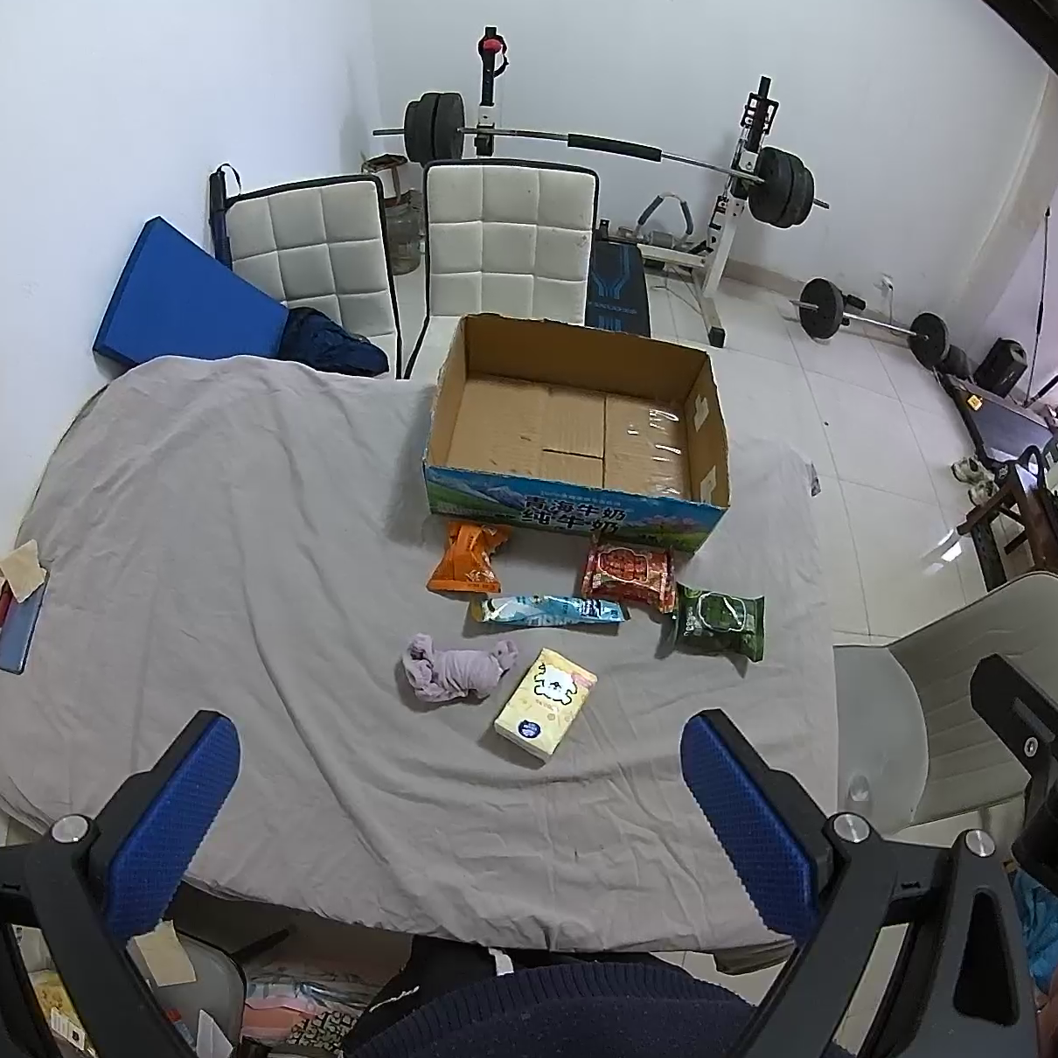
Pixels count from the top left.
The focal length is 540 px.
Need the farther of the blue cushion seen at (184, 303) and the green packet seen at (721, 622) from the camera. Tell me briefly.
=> The blue cushion lies farther out.
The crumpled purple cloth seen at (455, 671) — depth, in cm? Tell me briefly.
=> Its depth is about 54.3 cm.
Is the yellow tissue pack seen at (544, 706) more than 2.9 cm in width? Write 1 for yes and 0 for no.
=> 1
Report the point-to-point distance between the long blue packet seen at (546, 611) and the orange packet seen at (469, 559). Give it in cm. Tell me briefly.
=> 10.2 cm or so.
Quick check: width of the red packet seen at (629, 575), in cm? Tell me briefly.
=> 6.3 cm, roughly.
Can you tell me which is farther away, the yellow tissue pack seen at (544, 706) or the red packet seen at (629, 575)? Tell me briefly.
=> Looks like the red packet.
